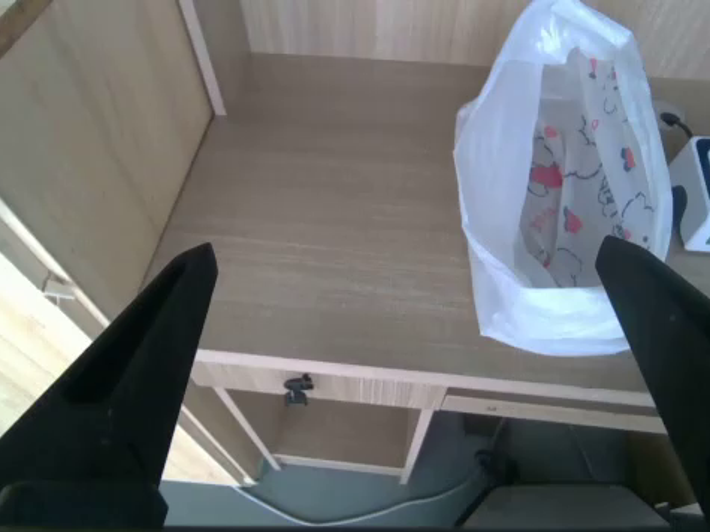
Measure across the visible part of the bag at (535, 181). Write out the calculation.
True size ≈ 16.6 cm
Opposite edges: (459, 190), (666, 166)
Size in the image = √((666 - 459)² + (190 - 166)²) = 208 px
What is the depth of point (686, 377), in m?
0.093
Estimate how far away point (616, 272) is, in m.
0.118
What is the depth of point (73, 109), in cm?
36.6
